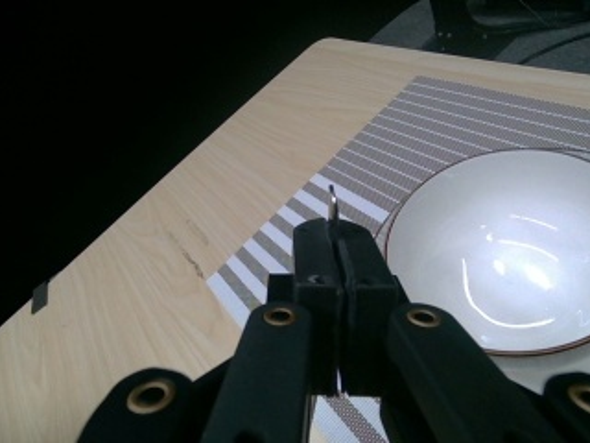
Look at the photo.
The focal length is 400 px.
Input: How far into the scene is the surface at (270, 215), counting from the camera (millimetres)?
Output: 392 millimetres
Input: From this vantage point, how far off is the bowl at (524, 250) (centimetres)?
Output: 22 centimetres
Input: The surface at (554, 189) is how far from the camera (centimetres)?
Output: 21 centimetres
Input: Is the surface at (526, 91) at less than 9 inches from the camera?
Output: no
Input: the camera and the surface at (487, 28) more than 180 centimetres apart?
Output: no
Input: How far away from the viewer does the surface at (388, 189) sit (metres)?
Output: 0.34 metres
